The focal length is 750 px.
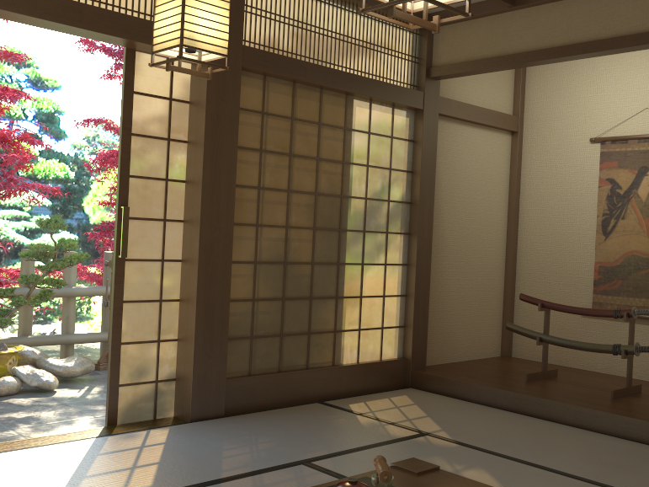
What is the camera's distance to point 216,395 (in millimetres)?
4720

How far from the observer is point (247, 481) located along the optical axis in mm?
3541

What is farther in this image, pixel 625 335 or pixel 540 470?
pixel 625 335

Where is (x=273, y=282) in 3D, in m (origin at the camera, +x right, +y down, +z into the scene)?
(-0.34, 0.27, 5.11)

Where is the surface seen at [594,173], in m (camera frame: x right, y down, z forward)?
(2.33, -0.60, 6.38)

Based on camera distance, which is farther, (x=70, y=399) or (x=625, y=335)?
(x=625, y=335)

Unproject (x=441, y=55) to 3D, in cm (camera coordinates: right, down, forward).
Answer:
(94, -150, 593)

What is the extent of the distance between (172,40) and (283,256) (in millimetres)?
2485

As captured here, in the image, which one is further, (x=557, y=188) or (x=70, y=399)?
(x=557, y=188)

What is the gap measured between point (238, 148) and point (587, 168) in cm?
325

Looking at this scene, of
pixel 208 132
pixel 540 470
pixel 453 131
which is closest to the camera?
pixel 540 470

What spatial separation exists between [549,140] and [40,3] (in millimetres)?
4517

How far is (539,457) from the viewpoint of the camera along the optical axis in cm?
416

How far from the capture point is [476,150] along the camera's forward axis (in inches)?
259

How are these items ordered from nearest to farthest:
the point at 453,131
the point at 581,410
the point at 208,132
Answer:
the point at 208,132, the point at 581,410, the point at 453,131

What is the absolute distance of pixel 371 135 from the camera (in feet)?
18.7

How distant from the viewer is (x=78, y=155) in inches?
413

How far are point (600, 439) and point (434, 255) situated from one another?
2125 millimetres

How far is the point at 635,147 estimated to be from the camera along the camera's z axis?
6098 mm

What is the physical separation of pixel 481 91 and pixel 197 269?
3.30 metres

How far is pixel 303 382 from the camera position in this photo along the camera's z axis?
5267 mm

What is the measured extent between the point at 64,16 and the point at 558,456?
361 centimetres

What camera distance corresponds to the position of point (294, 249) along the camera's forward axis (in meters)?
5.22
